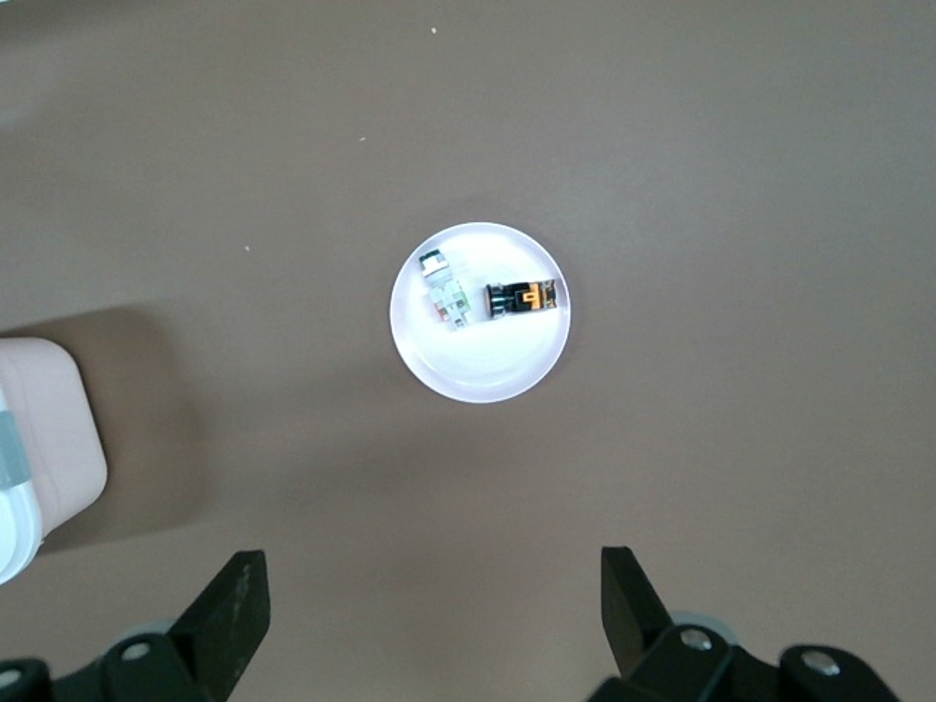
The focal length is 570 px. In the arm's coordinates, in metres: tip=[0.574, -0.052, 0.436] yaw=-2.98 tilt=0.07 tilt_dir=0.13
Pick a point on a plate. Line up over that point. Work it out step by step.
Plate: at (492, 359)
Where the gripper would land: (486, 362)
Error right in the picture ~ 0.006 m
Error up in the picture ~ 0.003 m
Picture right, in the arm's axes = (cos(yaw), sin(yaw)) = (cos(-2.98), sin(-2.98)) = (-0.987, -0.161)
Picture up, in the arm's axes = (-sin(yaw), cos(yaw)) = (0.161, -0.987)
Move = error right * picture right + error up * picture up = 0.006 * (-0.987, -0.161) + 0.003 * (0.161, -0.987) = (-0.005, -0.004) m
Target = tip + move = (0.574, -0.052) + (-0.005, -0.004) = (0.569, -0.056) m
Length of the move = sqrt((-0.005)**2 + (-0.004)**2) = 0.006 m
Already lined up (within 0.02 m)? 0.006 < 0.02, so yes
